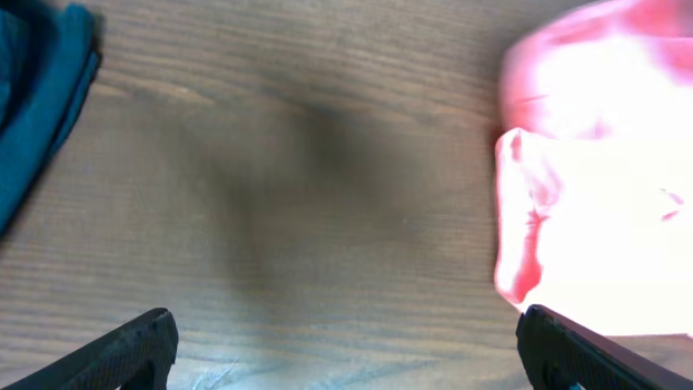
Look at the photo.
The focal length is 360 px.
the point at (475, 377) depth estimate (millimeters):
251
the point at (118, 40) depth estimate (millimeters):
274
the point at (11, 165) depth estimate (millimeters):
221
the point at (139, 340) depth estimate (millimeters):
79
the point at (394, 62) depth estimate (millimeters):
310
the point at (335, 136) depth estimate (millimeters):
283
